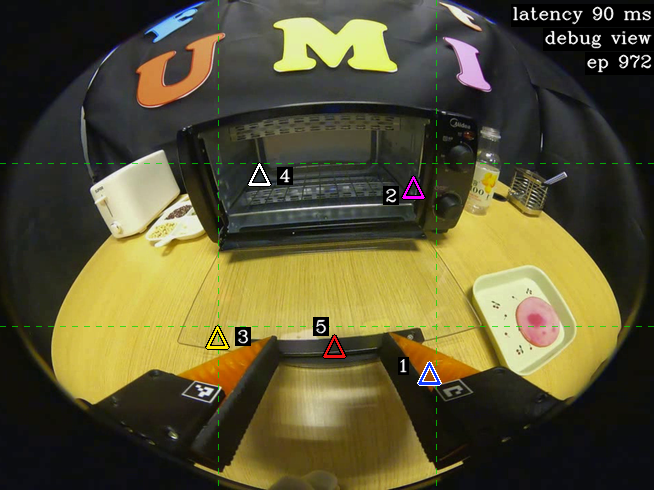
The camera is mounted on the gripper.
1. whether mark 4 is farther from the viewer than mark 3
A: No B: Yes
B
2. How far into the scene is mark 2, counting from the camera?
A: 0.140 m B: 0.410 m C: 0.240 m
C
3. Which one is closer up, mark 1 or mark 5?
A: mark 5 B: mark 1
B
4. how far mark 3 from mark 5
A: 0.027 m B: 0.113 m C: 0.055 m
B
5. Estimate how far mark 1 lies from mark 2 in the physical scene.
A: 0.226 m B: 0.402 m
A
